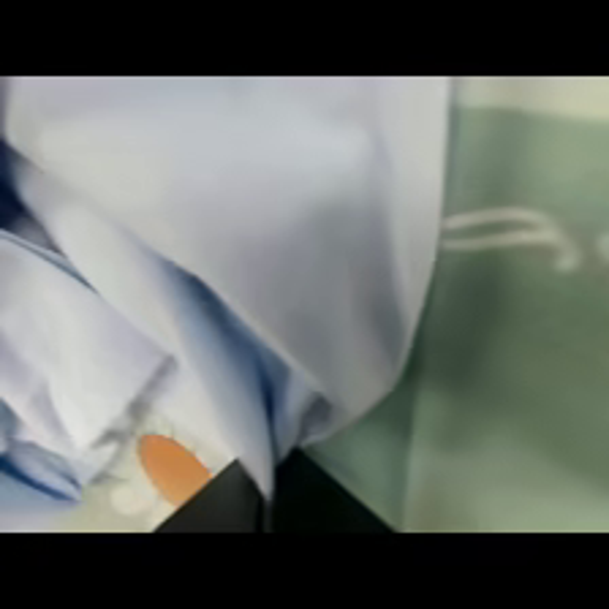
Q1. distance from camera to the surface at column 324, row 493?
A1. 0.151 meters.

